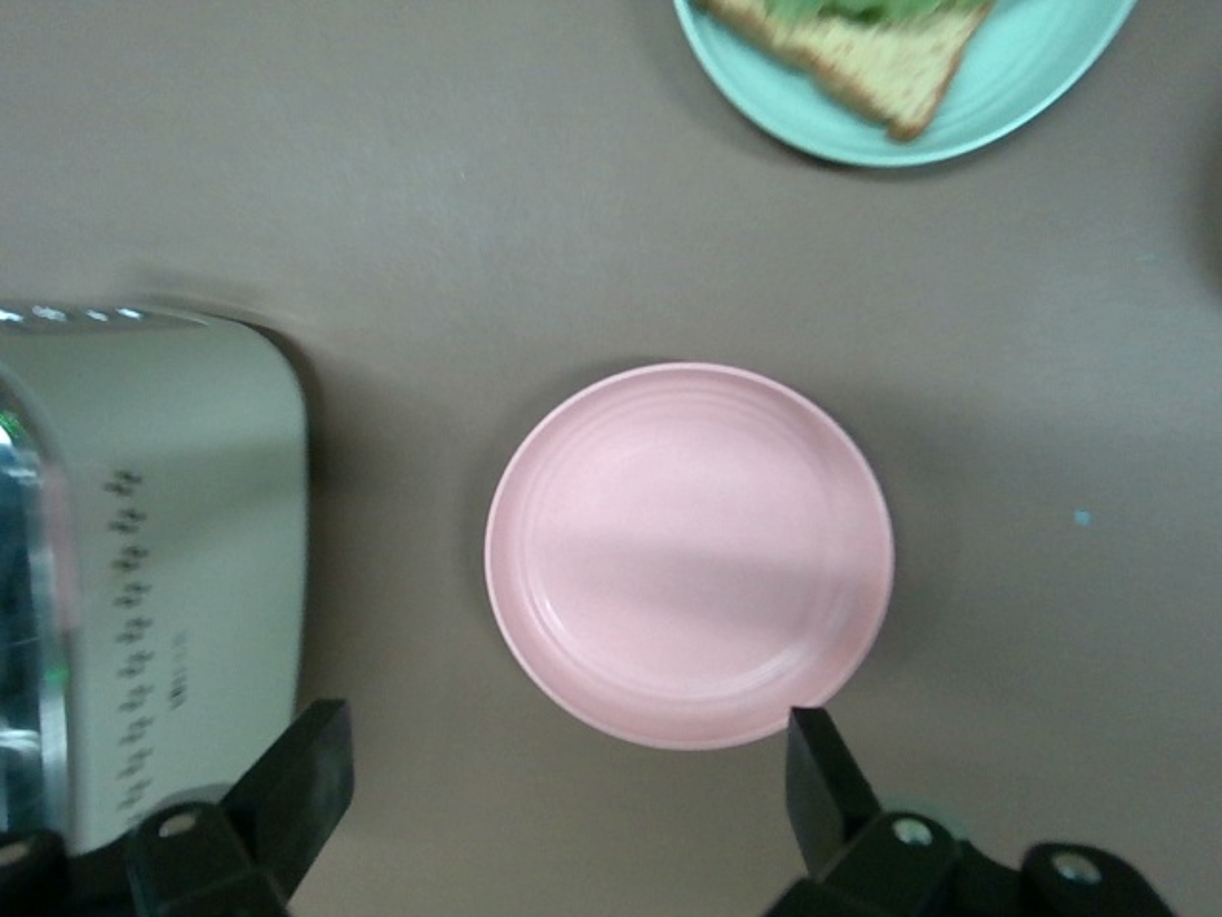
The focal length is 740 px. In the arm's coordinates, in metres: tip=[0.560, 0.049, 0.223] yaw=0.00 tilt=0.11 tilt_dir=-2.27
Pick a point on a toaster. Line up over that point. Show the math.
Toaster: at (155, 421)
Going straight down, the gripper lands at: (627, 514)
Error right in the image ≈ -0.160 m
Error up in the image ≈ 0.064 m
Image right, in the arm's axes = (cos(yaw), sin(yaw)) = (cos(0.00), sin(0.00)) = (1.000, 0.000)
Image up, in the arm's axes = (-sin(yaw), cos(yaw)) = (0.000, 1.000)
Move = error right · image right + error up · image up = -0.160 · (1.000, 0.000) + 0.064 · (0.000, 1.000) = (-0.160, 0.064) m
New position = tip + move = (0.560, 0.049) + (-0.160, 0.064) = (0.400, 0.113) m
Length of the move = √((-0.160)² + 0.064²) = 0.172 m
Lined up before moving (within 0.02 m)? 0.172 ≥ 0.02, so no
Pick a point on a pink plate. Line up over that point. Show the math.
Pink plate: at (690, 554)
Going straight down, the gripper lands at: (627, 514)
Error right in the image ≈ 0.032 m
Error up in the image ≈ -0.022 m
Image right, in the arm's axes = (cos(yaw), sin(yaw)) = (cos(0.00), sin(0.00)) = (1.000, 0.000)
Image up, in the arm's axes = (-sin(yaw), cos(yaw)) = (0.000, 1.000)
Move = error right · image right + error up · image up = 0.032 · (1.000, 0.000) + (-0.022) · (0.000, 1.000) = (0.032, -0.022) m
New position = tip + move = (0.560, 0.049) + (0.032, -0.022) = (0.592, 0.027) m
Length of the move = √(0.032² + (-0.022)²) = 0.039 m
Lined up before moving (within 0.02 m)? 0.039 ≥ 0.02, so no
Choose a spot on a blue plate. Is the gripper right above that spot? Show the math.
Blue plate: at (1033, 46)
Going straight down, the gripper lands at: (627, 514)
Error right in the image ≈ 0.181 m
Error up in the image ≈ 0.209 m
Image right, in the arm's axes = (cos(yaw), sin(yaw)) = (cos(0.00), sin(0.00)) = (1.000, 0.000)
Image up, in the arm's axes = (-sin(yaw), cos(yaw)) = (0.000, 1.000)
Move = error right · image right + error up · image up = 0.181 · (1.000, 0.000) + 0.209 · (0.000, 1.000) = (0.181, 0.209) m
New position = tip + move = (0.560, 0.049) + (0.181, 0.209) = (0.741, 0.258) m
Length of the move = √(0.181² + 0.209²) = 0.276 m
Lined up (within 0.02 m)? 0.276 ≥ 0.02, so no
